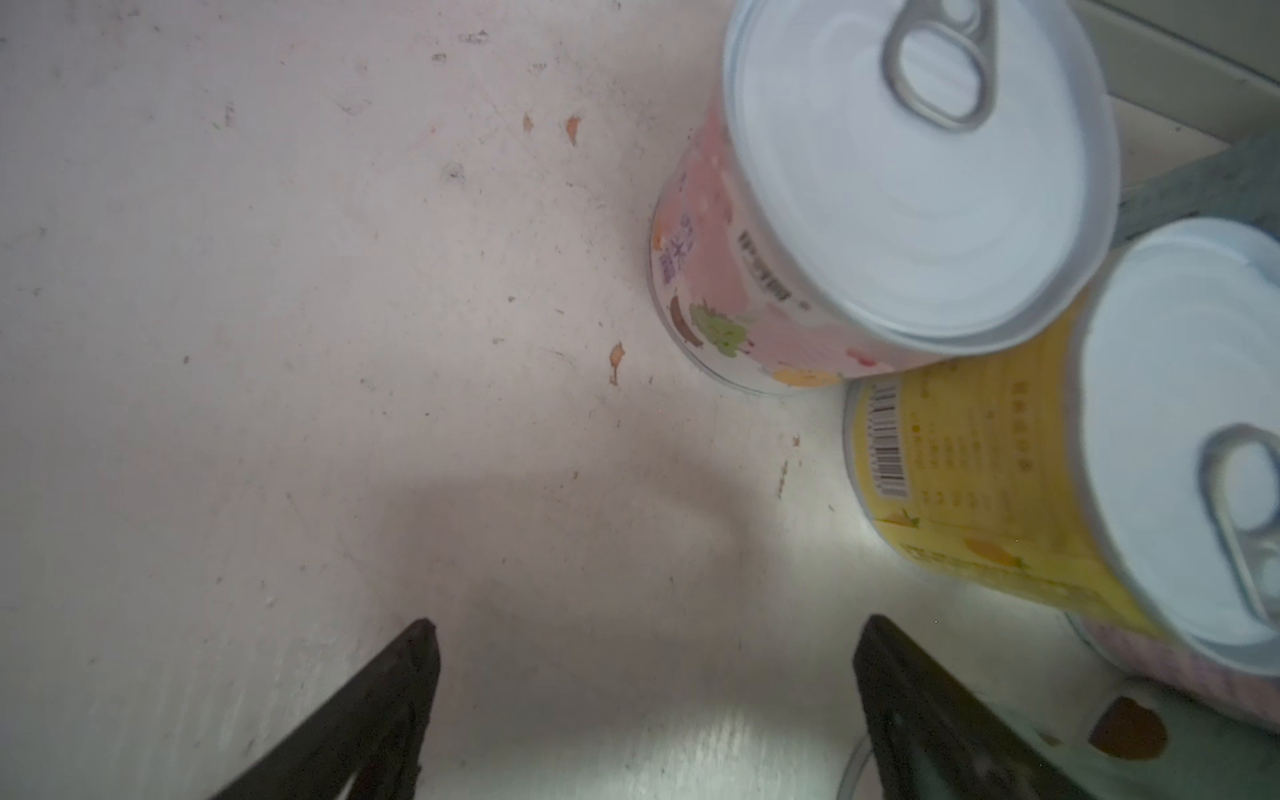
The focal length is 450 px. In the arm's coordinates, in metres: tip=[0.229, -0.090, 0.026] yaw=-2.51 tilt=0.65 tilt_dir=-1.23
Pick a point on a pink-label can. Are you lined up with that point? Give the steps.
Pink-label can: at (727, 291)
Spot straight below the gripper: (622, 618)
Offset right in the image ≈ 0.014 m
Offset up in the image ≈ 0.068 m
Image right, in the arm's axes = (cos(yaw), sin(yaw)) = (cos(-2.51), sin(-2.51)) = (-0.807, -0.590)
Image up, in the arm's axes = (-sin(yaw), cos(yaw)) = (0.590, -0.807)
Move = offset right · image right + offset up · image up = 0.014 · (-0.807, -0.590) + 0.068 · (0.590, -0.807) = (0.029, -0.063) m
Goal = tip + move = (0.229, -0.090) + (0.029, -0.063) = (0.258, -0.153) m
Distance to move = √(0.029² + (-0.063)²) = 0.069 m
Lined up (within 0.02 m)? 0.069 ≥ 0.02, so no
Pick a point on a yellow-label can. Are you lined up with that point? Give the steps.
Yellow-label can: at (971, 485)
Spot straight below the gripper: (622, 618)
Offset right in the image ≈ 0.070 m
Offset up in the image ≈ 0.032 m
Image right, in the arm's axes = (cos(yaw), sin(yaw)) = (cos(-2.51), sin(-2.51)) = (-0.807, -0.590)
Image up, in the arm's axes = (-sin(yaw), cos(yaw)) = (0.590, -0.807)
Move = offset right · image right + offset up · image up = 0.070 · (-0.807, -0.590) + 0.032 · (0.590, -0.807) = (-0.038, -0.067) m
Goal = tip + move = (0.229, -0.090) + (-0.038, -0.067) = (0.191, -0.157) m
Distance to move = √((-0.038)² + (-0.067)²) = 0.077 m
Lined up (within 0.02 m)? 0.077 ≥ 0.02, so no
